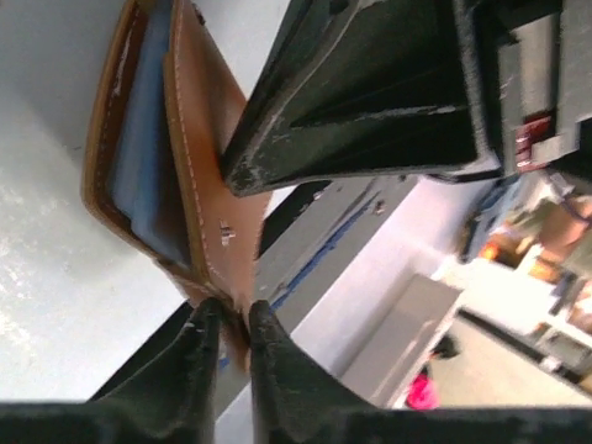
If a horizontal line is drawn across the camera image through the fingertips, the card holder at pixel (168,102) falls above it.
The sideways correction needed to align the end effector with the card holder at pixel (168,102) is 1.8 cm left.
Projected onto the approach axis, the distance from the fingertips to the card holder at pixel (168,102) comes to 3.8 cm.
